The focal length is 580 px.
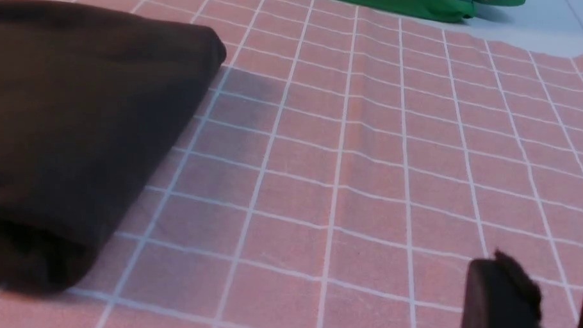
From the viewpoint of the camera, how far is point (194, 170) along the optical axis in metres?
0.360

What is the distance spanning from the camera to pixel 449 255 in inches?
13.44

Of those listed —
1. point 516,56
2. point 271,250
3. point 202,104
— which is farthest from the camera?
point 516,56

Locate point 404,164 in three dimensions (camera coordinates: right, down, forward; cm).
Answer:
(8.0, 0.0, 40.5)

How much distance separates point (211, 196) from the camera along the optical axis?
0.344 meters

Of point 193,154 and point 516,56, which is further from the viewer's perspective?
point 516,56

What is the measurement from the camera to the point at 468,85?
516 mm

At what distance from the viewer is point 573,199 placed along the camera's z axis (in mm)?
409

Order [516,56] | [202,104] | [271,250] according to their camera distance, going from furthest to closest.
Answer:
[516,56], [202,104], [271,250]

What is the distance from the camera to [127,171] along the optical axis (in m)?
0.296

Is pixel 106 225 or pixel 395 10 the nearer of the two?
pixel 106 225

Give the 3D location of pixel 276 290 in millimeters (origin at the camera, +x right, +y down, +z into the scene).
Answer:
(-7, 65, 300)

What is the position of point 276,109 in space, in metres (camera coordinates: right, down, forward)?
(-0.011, -0.040, 0.429)

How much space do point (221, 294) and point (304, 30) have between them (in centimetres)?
31.7

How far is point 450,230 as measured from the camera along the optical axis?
35.9 cm

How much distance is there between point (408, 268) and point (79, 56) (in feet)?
0.757

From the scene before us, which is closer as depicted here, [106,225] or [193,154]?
[106,225]

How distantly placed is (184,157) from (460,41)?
0.353 metres

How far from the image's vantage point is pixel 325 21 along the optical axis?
0.567 meters

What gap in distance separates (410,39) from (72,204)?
15.88 inches

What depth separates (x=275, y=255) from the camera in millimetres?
318

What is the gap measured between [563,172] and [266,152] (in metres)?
0.229

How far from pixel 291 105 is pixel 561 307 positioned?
0.229 m
